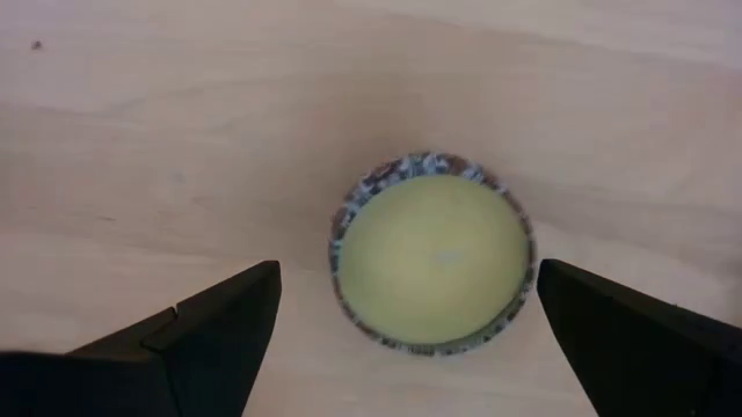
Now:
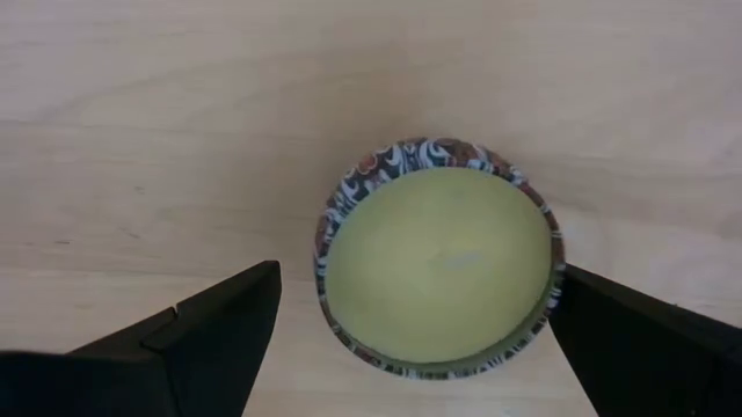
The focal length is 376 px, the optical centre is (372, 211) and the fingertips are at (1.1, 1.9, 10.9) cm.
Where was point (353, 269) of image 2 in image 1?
[362, 254]
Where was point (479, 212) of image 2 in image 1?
[469, 214]
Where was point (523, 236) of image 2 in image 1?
[503, 239]
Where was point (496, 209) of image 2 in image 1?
[482, 213]
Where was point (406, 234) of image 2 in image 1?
[407, 226]
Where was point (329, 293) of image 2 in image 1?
[341, 271]
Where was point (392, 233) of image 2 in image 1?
[396, 224]
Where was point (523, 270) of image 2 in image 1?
[502, 265]
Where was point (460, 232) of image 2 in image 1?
[452, 229]
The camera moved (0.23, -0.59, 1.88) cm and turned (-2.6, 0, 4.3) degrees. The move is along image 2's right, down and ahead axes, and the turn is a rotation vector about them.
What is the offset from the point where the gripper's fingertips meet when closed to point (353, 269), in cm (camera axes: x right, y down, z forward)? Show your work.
Match in image 1: (362, 254)
Lens distortion: small
Without the rotation = (362, 254) rotated by (2.6, 0, -4.3) degrees = (365, 237)
Parallax in y = 237 - 269 = -32 px
Pixels from centre = 237 - 211 = 26 px
Depth = (focal length * move down - pixels from centre * move ahead) / parallax = (376 * (-0.59) - 26 * 1.88) / (-32) = (-221.84 - 48.88) / (-32) = -270.72 / (-32) = 8.5 cm
Right of the camera = (x - centre x) * depth / focal length = (353 - 372) * 8.5 / 376 = -0.4 cm
Down from the camera = (y - centre y) * depth / focal length = (269 - 211) * 8.5 / 376 = 1.3 cm
Offset = (right, down, depth) - fingertips = (-0.4, 1.3, 8.5) - (1.1, 1.9, 10.9) = (-1.5, -0.6, -2.4) cm
Between the fingers? maybe
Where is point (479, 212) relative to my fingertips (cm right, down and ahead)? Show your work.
Match in image 1: (469, 214)
Lens distortion: small
Without the rotation = (469, 214) rotated by (2.6, 0, -4.3) degrees = (468, 190)
Parallax in y = 190 - 212 = -22 px
Pixels from centre = 190 - 211 = -21 px
Depth = (focal length * move down - pixels from centre * move ahead) / parallax = (376 * (-0.59) - (-21) * 1.88) / (-22) = (-221.84 - (-39.48)) / (-22) = -182.36 / (-22) = 8.3 cm
Right of the camera = (x - centre x) * depth / focal length = (479 - 372) * 8.3 / 376 = 2.4 cm
Down from the camera = (y - centre y) * depth / focal length = (212 - 211) * 8.3 / 376 = 0.0 cm
Offset = (right, down, depth) - fingertips = (2.4, 0.0, 8.3) - (1.1, 1.9, 10.9) = (1.3, -1.9, -2.6) cm
Between the fingers? no
